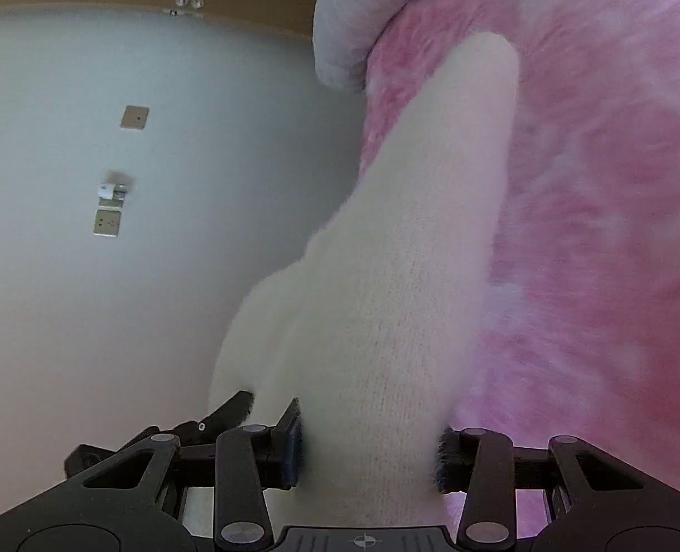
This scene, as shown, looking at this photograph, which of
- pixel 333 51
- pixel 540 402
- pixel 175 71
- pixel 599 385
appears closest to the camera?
pixel 599 385

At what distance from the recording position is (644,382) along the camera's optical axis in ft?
0.65

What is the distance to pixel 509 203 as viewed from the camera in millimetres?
332

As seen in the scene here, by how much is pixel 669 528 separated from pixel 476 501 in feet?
0.12

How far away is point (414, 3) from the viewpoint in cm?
50.0

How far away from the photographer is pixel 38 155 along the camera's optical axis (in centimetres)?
109.3

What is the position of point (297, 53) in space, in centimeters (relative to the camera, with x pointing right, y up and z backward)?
(-17.5, 88.9, -147.7)

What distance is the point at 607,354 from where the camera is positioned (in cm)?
22.7

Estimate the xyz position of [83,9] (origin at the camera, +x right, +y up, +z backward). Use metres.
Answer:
(-1.003, 1.061, -1.134)

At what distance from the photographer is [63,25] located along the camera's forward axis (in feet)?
3.63

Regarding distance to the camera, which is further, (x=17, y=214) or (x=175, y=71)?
(x=175, y=71)

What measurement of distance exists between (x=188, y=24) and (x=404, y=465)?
1.68 m

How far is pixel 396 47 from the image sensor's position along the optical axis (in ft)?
1.79

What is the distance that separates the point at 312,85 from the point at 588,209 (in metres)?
1.45

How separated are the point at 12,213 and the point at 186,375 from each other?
827mm

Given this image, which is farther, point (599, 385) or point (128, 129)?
point (128, 129)

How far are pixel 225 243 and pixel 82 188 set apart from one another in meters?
0.53

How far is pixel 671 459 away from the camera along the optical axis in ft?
0.55

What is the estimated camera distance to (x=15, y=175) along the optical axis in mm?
1064

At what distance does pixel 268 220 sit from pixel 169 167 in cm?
38.4

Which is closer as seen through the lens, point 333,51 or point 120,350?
point 333,51

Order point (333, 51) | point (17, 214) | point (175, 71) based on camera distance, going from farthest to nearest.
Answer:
point (175, 71) → point (17, 214) → point (333, 51)

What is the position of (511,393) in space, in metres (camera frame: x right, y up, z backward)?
(0.135, -0.091, -0.297)
